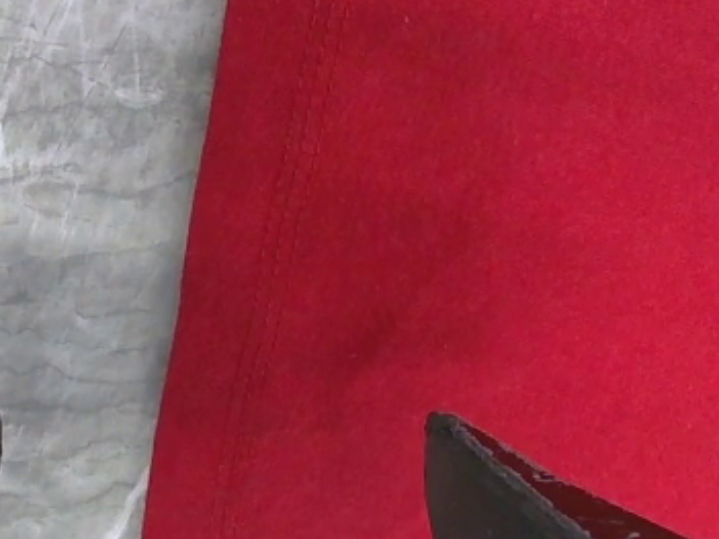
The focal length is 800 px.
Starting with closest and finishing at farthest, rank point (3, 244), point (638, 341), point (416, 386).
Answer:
1. point (3, 244)
2. point (416, 386)
3. point (638, 341)

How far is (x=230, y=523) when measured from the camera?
19.9 cm

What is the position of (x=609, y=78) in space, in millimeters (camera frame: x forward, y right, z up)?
(195, 56, 43)

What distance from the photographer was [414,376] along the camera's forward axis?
0.669ft

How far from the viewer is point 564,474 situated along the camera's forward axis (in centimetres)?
23.4

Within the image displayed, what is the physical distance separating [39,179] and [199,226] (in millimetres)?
34

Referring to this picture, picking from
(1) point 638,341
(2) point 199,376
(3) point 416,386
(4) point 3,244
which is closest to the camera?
(4) point 3,244

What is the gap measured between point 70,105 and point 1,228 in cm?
2.9

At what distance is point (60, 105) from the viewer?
0.152 m

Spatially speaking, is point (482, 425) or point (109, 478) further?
point (482, 425)

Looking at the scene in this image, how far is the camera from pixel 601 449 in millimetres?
236

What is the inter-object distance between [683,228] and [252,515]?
0.131 m

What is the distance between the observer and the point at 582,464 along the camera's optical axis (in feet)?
0.771

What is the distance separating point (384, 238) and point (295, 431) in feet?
0.172

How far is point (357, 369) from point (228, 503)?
47mm

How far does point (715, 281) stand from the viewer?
0.748ft

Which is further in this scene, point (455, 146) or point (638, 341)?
point (638, 341)

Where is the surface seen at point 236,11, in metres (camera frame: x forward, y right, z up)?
(0.159, -0.024, 0.050)

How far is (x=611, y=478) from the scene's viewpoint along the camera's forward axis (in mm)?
241

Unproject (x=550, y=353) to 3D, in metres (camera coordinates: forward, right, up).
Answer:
(0.217, 0.049, -0.022)

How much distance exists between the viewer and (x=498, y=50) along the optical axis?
0.598ft

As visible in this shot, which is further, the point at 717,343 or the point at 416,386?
the point at 717,343

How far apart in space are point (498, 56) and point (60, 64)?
9.3 centimetres
